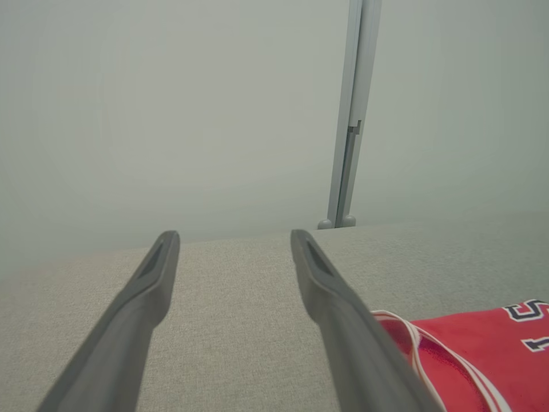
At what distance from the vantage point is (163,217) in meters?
0.681

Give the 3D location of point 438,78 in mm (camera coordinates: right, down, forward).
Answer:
(407, -317, 745)

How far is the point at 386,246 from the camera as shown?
435mm

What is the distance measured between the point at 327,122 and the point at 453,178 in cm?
44.3

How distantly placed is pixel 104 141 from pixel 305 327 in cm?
57.2

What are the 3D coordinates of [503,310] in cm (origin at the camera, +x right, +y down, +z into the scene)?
(21.0, 9.6, 26.9)

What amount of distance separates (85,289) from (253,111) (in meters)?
0.501

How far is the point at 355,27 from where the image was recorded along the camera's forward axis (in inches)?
25.78

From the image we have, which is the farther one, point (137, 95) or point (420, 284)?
point (137, 95)

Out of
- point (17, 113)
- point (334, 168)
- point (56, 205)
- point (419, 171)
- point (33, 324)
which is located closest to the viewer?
point (33, 324)

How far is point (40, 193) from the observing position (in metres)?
0.575

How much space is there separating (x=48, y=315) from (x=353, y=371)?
374 mm

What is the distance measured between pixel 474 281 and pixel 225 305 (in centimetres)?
30.6

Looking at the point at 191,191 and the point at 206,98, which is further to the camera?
the point at 191,191

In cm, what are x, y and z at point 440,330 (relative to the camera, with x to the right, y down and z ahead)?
(14.2, 10.7, 24.7)

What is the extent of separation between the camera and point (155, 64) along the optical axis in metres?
0.559

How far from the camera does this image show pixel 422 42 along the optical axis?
0.703 meters

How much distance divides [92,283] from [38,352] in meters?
0.113

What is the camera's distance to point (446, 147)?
2.711 feet

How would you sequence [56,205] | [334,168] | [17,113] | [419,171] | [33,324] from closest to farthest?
[33,324] < [17,113] < [56,205] < [334,168] < [419,171]

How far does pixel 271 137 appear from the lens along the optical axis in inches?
27.05

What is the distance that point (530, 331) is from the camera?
0.251 m

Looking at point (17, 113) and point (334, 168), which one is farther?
point (334, 168)
